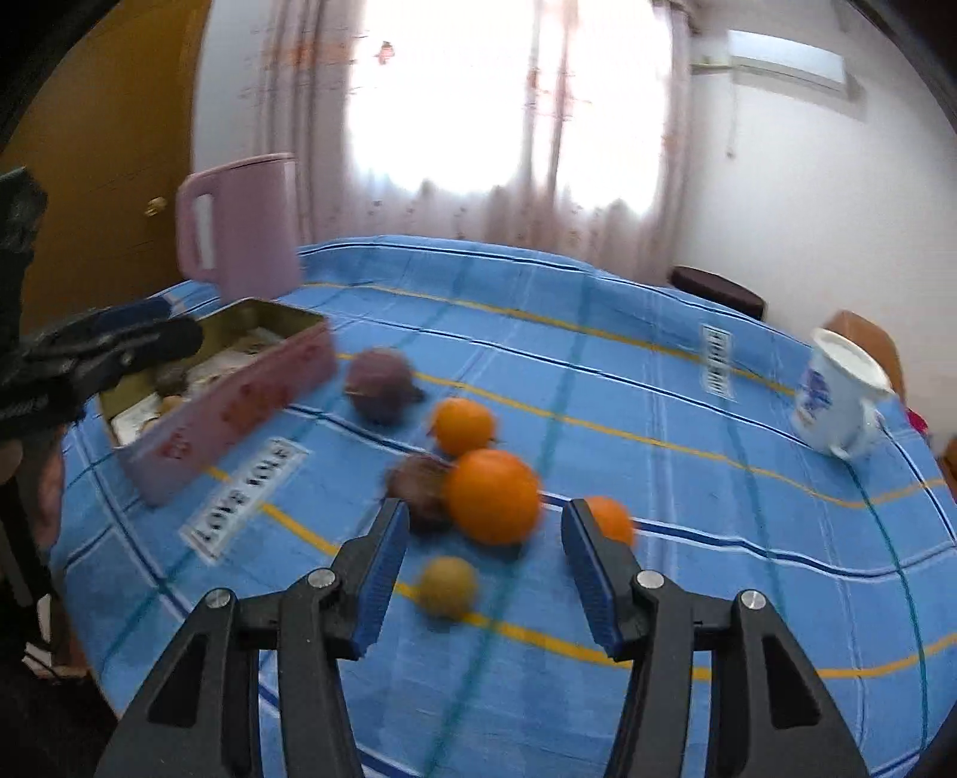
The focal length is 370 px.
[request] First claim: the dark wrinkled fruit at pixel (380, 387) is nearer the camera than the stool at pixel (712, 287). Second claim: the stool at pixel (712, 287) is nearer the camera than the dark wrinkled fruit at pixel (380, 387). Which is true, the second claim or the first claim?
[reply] the first claim
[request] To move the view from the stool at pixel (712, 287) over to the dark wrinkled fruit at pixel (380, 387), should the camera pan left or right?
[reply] left
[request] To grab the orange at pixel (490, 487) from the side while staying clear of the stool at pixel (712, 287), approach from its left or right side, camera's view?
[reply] left
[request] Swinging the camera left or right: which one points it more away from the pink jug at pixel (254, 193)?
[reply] right
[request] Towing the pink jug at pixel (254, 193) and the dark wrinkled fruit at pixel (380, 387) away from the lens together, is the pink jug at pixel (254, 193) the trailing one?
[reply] no
